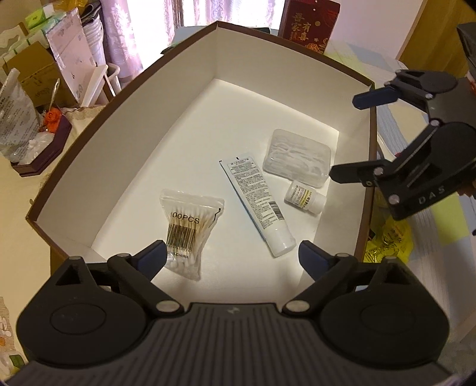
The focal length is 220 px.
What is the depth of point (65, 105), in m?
0.72
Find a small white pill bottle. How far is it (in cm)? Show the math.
Pixel: (306, 195)
Endpoints: (301, 209), (311, 187)
Apparent size = sqrt((311 - 301)**2 + (209 - 187)**2) = 24 px
Physical size ~ 2.9 cm
Depth = focal length * physical size / apparent size = 220 * 2.9 / 24 = 26.6 cm
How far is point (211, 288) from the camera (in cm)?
22.2
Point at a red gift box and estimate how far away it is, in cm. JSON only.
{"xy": [309, 23], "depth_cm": 34.4}
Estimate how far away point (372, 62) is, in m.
0.49
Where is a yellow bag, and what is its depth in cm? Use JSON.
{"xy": [389, 240], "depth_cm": 24.1}
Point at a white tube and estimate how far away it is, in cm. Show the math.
Pixel: (259, 205)
Endpoints: (246, 210), (272, 196)
Apparent size = sqrt((272 - 246)**2 + (210 - 196)**2) = 30 px
Physical size ~ 3.3 cm
Depth = focal length * physical size / apparent size = 220 * 3.3 / 30 = 24.2 cm
